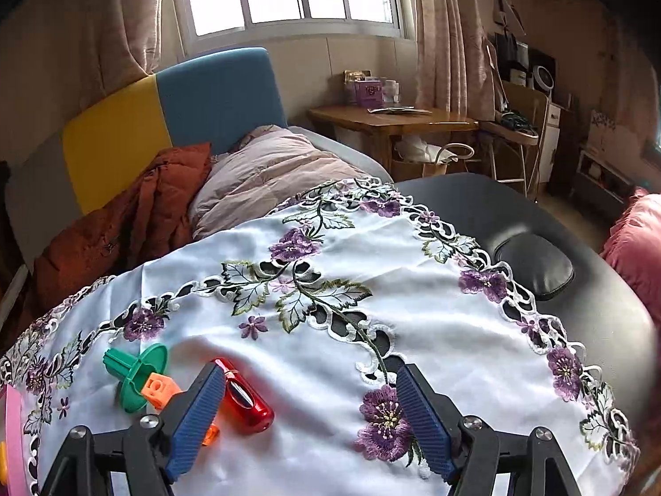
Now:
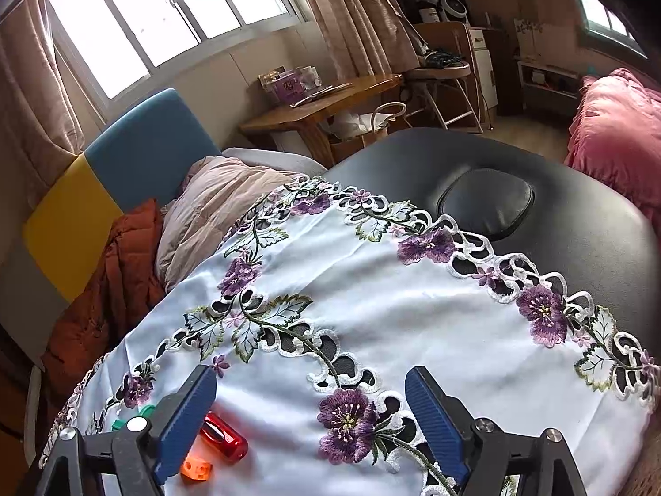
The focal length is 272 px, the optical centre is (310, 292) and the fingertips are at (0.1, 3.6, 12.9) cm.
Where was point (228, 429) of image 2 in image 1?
[257, 397]
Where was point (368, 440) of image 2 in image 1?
[406, 441]
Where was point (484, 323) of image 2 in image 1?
[520, 364]
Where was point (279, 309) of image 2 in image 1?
[335, 291]
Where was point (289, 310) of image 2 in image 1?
[346, 295]
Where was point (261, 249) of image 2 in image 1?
[324, 228]
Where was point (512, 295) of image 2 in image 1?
[545, 349]
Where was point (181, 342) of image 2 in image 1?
[214, 290]
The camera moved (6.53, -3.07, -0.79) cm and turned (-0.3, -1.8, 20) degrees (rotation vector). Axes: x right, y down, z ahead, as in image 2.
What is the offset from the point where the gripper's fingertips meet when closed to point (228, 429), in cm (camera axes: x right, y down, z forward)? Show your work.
In image 1: (257, 397)
Lens distortion: too large to triangulate
Depth ≈ 20.2 cm
Right of the camera ≈ -7.0 cm
Down from the camera ≈ 11.6 cm
From the fingertips = (right, down, depth) − fingertips = (-7.0, 11.6, 20.2) − (0.1, 3.6, 12.9) = (-7.1, 8.0, 7.3) cm
Would closing now pinch that exact spot? no
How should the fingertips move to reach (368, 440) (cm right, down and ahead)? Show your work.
In image 1: (406, 441)
Lens distortion: too large to triangulate
Depth ≈ 17.2 cm
Right of the camera ≈ 4.1 cm
Down from the camera ≈ 10.6 cm
From the fingertips = (right, down, depth) − fingertips = (4.1, 10.6, 17.2) − (0.1, 3.6, 12.9) = (4.0, 7.0, 4.3) cm
Would closing now pinch that exact spot? no
